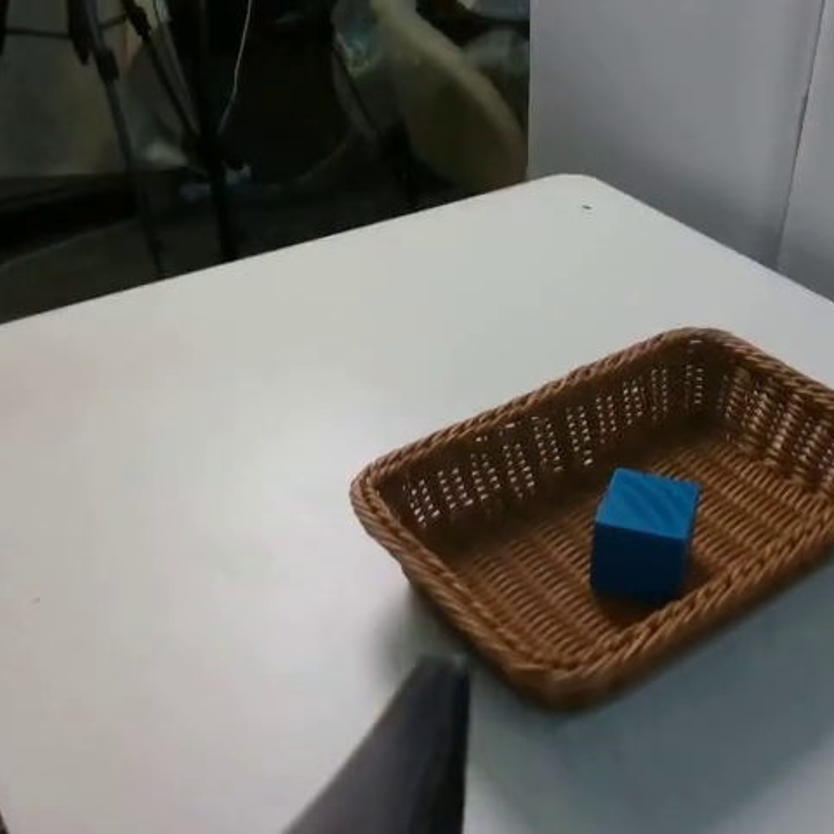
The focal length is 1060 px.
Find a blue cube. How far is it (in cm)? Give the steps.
Location: (643, 532)
Endpoints: (633, 600), (652, 474)
Span in pixels = sqrt((652 - 633)^2 + (600 - 474)^2) = 127 px
Physical span: about 7.1 cm
Depth = focal length * physical span / span in pixels = 1060 * 7.1 / 127 = 59.3 cm
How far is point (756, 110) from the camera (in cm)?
97.0
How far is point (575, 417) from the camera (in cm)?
67.4
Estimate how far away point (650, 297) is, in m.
0.899
